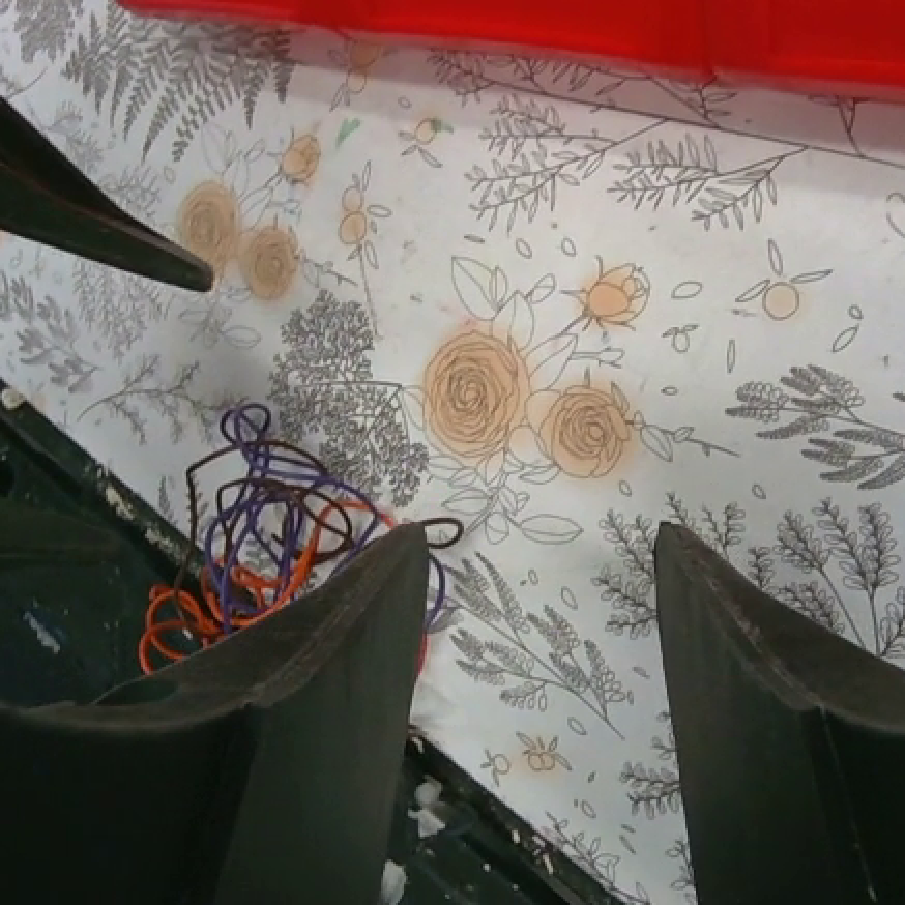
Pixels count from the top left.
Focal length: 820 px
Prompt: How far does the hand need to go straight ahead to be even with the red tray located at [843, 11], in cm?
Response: 8.6 centimetres

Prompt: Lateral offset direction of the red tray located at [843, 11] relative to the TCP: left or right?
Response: Right

